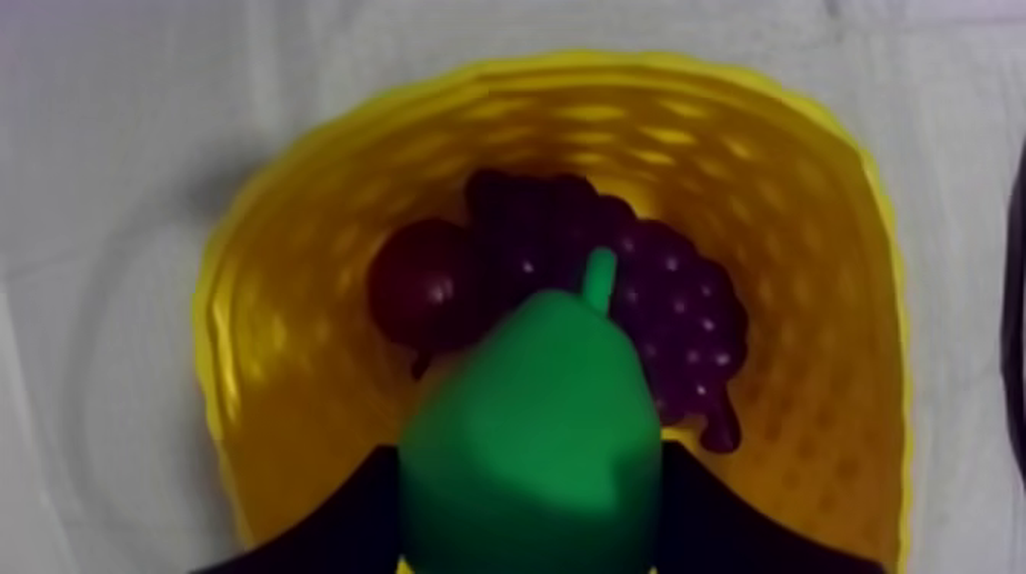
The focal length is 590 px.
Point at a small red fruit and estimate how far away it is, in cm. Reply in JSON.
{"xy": [417, 281], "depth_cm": 21.2}
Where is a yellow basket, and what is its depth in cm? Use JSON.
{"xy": [231, 306], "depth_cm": 15.9}
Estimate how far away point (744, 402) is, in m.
0.211
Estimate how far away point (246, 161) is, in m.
0.258
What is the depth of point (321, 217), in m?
0.181
